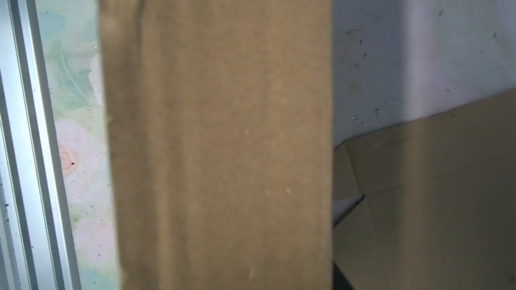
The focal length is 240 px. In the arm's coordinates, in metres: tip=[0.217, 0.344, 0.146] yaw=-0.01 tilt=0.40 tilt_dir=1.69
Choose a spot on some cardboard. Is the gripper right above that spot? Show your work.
Cardboard: at (195, 267)
Spot straight below the gripper: (248, 159)
Offset right in the picture ≈ -0.010 m
Offset up in the picture ≈ 0.015 m, after correcting for the viewing angle (in raw pixels, the point is below the landing spot)
Picture right, in the arm's axes = (cos(yaw), sin(yaw)) = (cos(-0.01), sin(-0.01)) = (1.000, -0.010)
Picture up, in the arm's axes = (-sin(yaw), cos(yaw)) = (0.010, 1.000)
Move = offset right * picture right + offset up * picture up = -0.010 * (1.000, -0.010) + 0.015 * (0.010, 1.000) = (-0.010, 0.015) m
Goal = tip + move = (0.217, 0.344) + (-0.010, 0.015) = (0.207, 0.359) m
Distance to move = sqrt((-0.010)^2 + 0.015^2) = 0.018 m
Lined up (within 0.02 m)? 0.018 < 0.02, so yes
